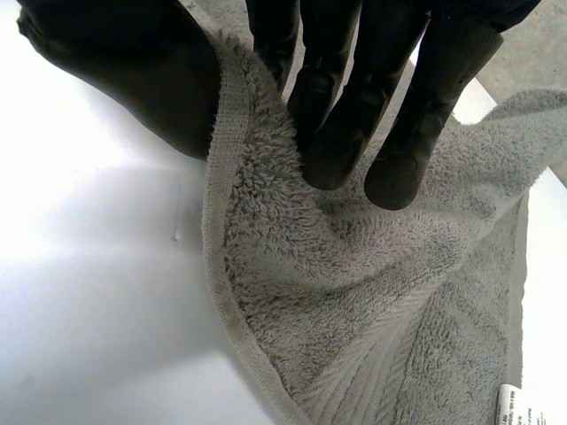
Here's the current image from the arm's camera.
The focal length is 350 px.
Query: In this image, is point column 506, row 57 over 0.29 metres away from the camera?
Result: yep
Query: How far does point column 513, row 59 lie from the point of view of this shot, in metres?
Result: I'd say 0.597 metres.
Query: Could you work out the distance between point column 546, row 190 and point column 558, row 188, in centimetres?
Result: Looks like 6.1 centimetres.
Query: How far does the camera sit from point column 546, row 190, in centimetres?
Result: Looks like 46.5 centimetres.
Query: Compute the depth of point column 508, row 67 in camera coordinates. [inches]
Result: I'd say 23.8 inches.
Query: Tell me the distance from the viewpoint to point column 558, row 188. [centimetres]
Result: 50.3 centimetres.
